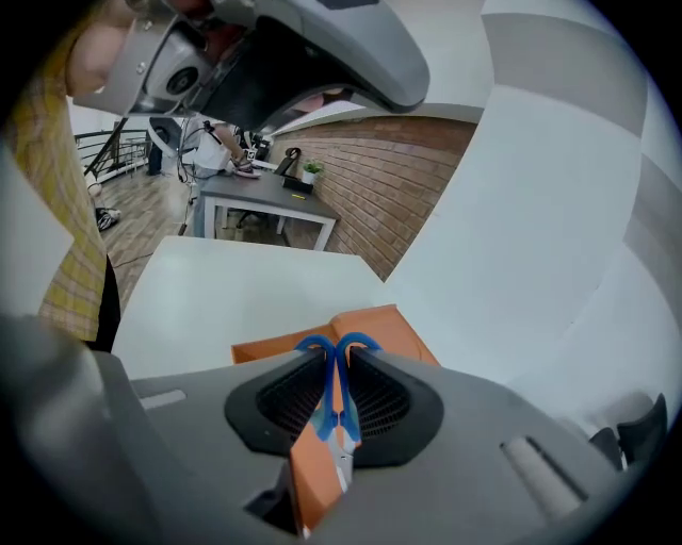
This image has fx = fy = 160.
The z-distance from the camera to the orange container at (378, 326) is 0.23 m.
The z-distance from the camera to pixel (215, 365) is 0.16 m.
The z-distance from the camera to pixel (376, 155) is 0.79 m.
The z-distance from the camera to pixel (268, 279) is 0.32 m.
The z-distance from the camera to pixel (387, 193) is 0.74 m.
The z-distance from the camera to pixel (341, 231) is 1.04 m.
